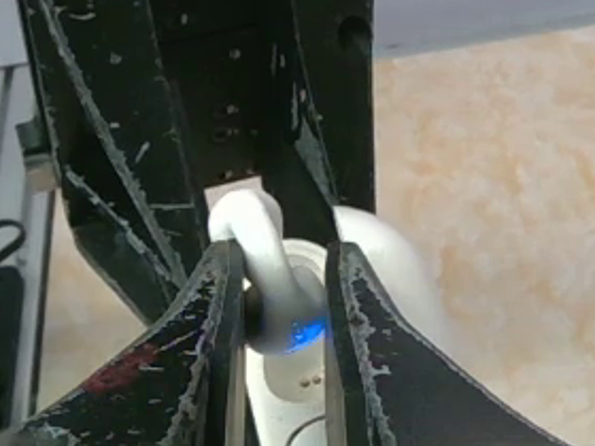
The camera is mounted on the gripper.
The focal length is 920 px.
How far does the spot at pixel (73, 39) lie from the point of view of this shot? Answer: It's about 0.170 m away.
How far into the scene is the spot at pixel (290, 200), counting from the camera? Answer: Its depth is about 0.214 m.
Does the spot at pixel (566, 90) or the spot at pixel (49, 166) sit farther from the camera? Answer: The spot at pixel (566, 90), I'd say.
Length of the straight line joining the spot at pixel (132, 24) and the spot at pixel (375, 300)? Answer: roughly 0.084 m
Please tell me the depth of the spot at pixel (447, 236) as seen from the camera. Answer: Depth: 0.614 m.
